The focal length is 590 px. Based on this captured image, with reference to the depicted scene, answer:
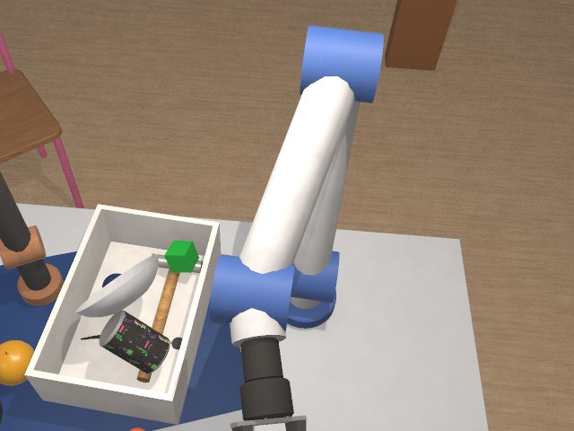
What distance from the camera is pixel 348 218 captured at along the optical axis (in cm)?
242.1

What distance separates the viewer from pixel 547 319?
2.197 meters

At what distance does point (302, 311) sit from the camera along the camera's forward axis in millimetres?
1202

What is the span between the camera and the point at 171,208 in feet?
7.859

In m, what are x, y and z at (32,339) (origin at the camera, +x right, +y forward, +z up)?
(-0.507, 1.161, -0.248)

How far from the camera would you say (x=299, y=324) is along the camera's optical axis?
120.2 centimetres

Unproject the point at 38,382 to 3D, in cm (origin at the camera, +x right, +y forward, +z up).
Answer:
(-43.4, 101.6, -29.2)

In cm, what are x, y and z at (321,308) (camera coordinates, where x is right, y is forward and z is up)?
(6.9, 120.8, -18.8)

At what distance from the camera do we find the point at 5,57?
210.1 centimetres

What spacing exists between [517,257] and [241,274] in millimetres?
1803

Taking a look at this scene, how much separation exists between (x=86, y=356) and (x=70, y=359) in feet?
0.101

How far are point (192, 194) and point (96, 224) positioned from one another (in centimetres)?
124.8

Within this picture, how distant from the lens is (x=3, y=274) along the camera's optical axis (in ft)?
4.089

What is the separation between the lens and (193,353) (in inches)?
44.43

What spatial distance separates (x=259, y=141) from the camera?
2.656 meters

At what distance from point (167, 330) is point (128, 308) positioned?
0.321 feet

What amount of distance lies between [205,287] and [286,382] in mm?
401
